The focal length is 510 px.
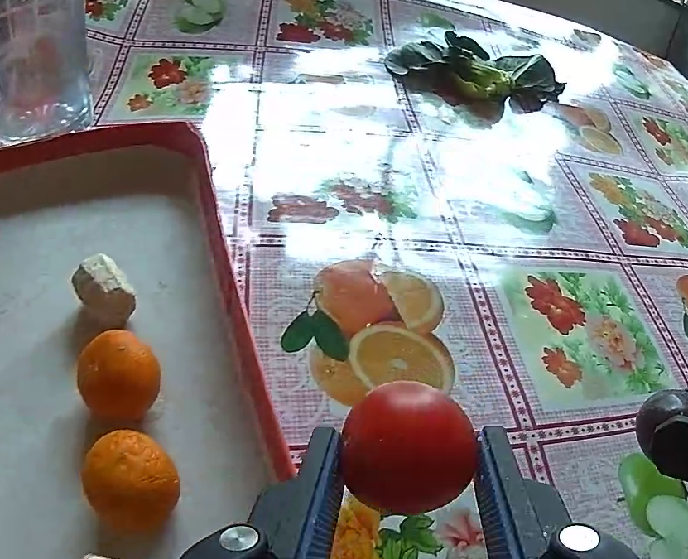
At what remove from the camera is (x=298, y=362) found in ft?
0.73

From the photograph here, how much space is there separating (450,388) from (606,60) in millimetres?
551

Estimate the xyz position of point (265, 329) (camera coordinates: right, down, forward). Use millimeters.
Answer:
(-37, 23, 234)

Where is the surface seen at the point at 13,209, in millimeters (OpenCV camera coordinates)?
(-201, -44, 260)

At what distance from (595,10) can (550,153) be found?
5.078 ft

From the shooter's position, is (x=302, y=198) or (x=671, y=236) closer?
(x=302, y=198)

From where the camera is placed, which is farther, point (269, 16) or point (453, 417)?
point (269, 16)

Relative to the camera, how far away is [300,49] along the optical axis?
0.44 meters

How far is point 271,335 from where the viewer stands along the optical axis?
231 millimetres

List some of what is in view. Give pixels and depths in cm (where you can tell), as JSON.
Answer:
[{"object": "clear glass mug", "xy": [31, 36]}, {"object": "red tray", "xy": [170, 243], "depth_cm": 26.1}, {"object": "red tomato", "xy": [410, 456], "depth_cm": 10.3}]

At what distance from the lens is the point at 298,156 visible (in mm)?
336

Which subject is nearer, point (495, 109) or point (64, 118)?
point (64, 118)

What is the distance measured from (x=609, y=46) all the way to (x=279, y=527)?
727mm

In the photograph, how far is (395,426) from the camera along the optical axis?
0.11 meters

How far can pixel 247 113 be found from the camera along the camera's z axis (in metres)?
0.37

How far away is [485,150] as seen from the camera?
38.1 centimetres

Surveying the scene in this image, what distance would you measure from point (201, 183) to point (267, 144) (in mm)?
83

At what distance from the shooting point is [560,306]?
0.27 meters
